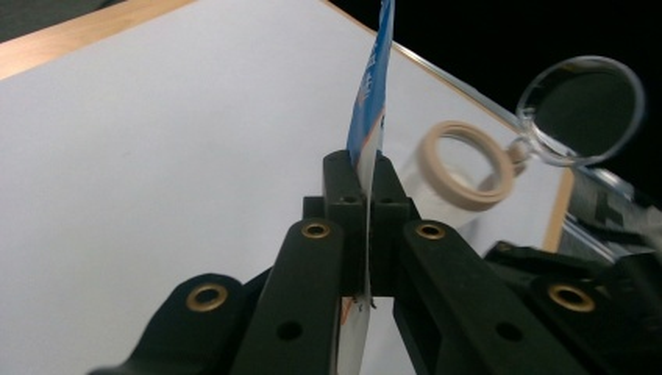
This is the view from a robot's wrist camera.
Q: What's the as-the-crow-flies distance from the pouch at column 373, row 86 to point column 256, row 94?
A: 29.7 cm
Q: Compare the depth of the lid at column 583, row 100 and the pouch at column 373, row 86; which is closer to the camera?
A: the pouch
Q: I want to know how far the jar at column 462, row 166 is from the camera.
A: 30.0 cm
